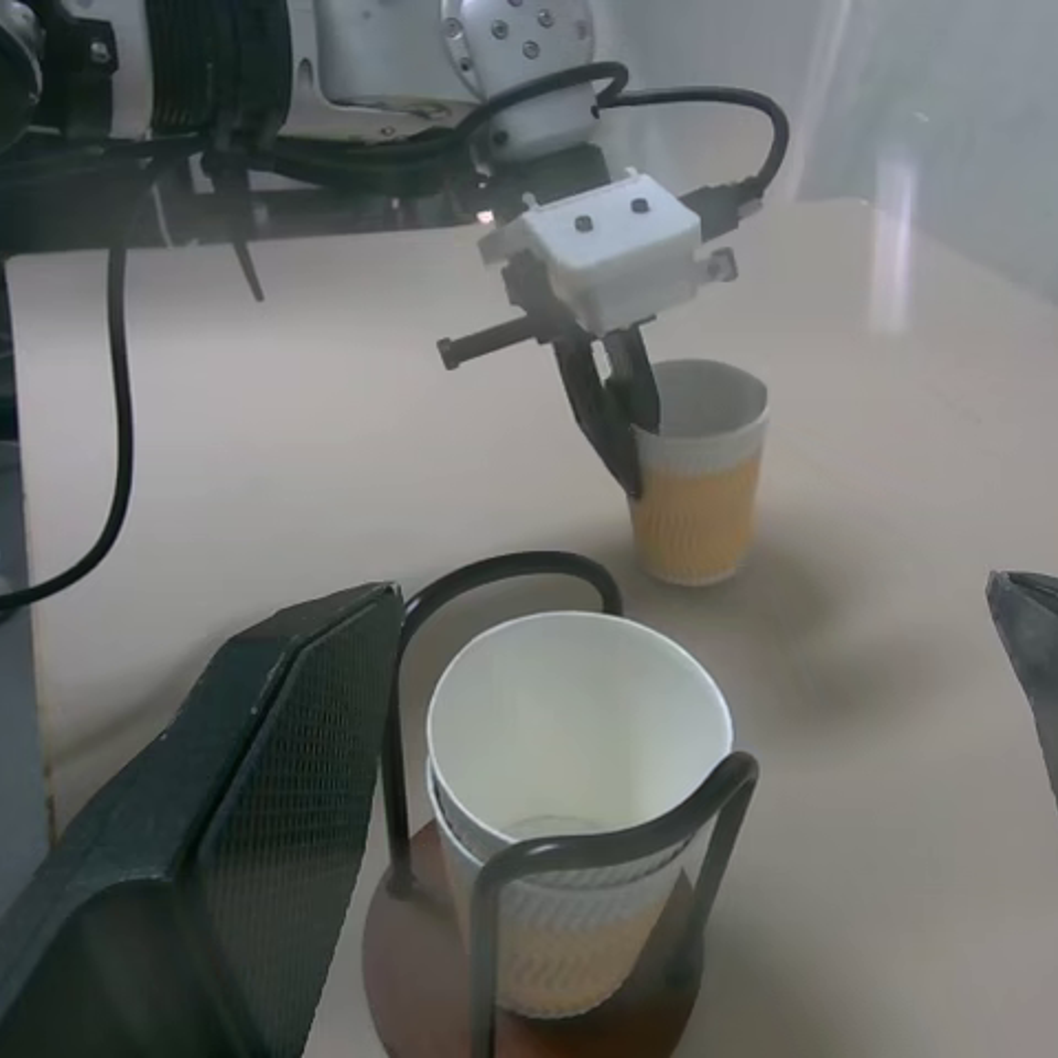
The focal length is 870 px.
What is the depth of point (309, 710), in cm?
7.4
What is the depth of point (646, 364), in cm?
35.2
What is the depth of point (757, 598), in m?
0.42
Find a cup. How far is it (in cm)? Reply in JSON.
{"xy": [691, 516], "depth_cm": 38.1}
